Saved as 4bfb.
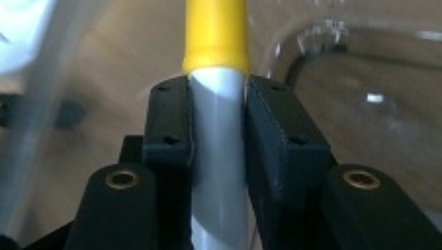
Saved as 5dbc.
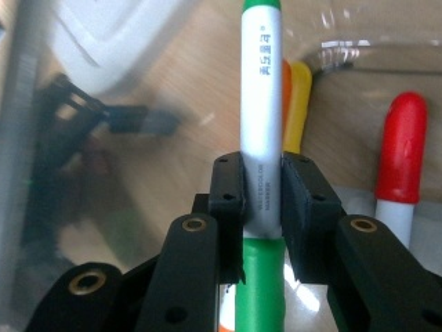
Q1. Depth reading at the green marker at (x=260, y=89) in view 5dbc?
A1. 0.097m

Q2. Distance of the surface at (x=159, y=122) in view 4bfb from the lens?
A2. 0.085m

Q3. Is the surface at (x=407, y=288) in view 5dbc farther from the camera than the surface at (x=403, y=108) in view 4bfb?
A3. no

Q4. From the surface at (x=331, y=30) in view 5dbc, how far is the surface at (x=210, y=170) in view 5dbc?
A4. 0.104m

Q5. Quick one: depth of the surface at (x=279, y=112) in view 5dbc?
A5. 0.100m

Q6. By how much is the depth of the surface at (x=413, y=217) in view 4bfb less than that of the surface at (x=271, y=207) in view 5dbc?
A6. 0.033m

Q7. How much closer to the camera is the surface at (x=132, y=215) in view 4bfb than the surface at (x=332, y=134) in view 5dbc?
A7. 0.092m

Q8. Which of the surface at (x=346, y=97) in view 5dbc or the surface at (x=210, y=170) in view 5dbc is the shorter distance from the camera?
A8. the surface at (x=346, y=97) in view 5dbc

